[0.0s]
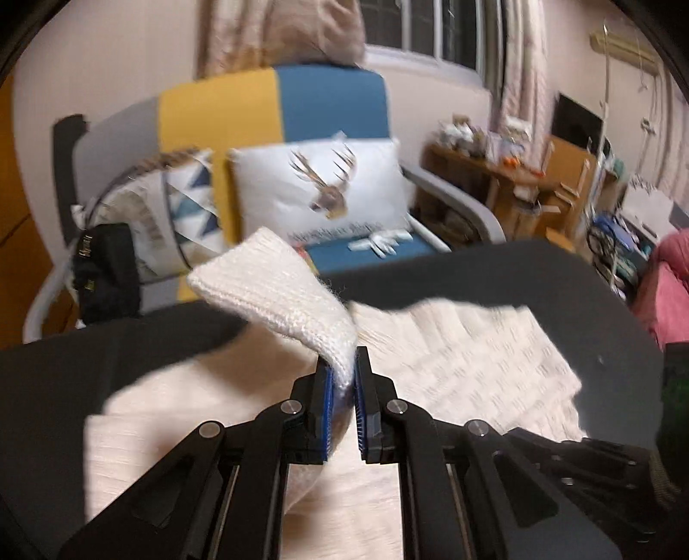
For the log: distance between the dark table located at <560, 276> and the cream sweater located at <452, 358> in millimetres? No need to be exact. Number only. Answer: 333
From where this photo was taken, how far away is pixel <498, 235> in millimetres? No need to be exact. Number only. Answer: 542
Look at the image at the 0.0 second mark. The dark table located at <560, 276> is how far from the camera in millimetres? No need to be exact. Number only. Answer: 363
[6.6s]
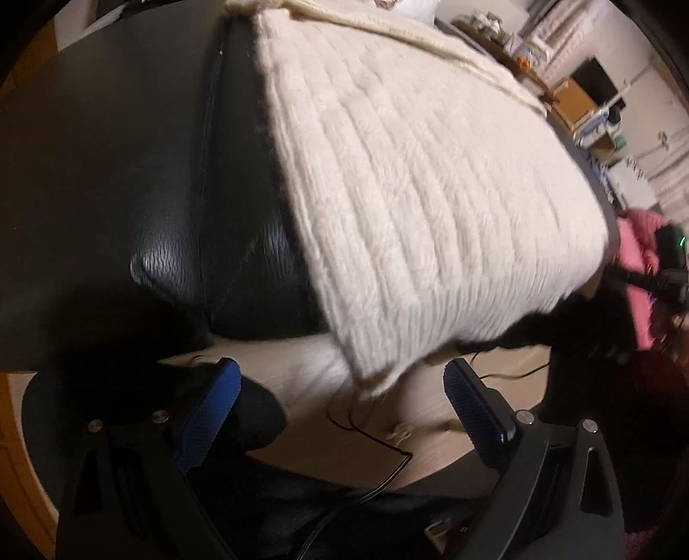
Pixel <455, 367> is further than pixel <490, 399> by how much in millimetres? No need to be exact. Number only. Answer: 28
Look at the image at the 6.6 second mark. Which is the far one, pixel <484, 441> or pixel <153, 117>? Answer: pixel <153, 117>
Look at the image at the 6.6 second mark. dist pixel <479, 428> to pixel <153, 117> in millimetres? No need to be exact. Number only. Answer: 243
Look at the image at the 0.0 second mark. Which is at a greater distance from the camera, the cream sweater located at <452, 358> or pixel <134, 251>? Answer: pixel <134, 251>
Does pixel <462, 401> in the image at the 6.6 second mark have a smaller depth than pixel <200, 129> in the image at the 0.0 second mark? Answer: yep
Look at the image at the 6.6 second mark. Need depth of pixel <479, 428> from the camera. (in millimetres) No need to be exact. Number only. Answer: 75
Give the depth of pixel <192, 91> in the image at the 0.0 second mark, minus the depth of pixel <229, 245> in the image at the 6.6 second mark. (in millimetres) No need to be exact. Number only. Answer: 423
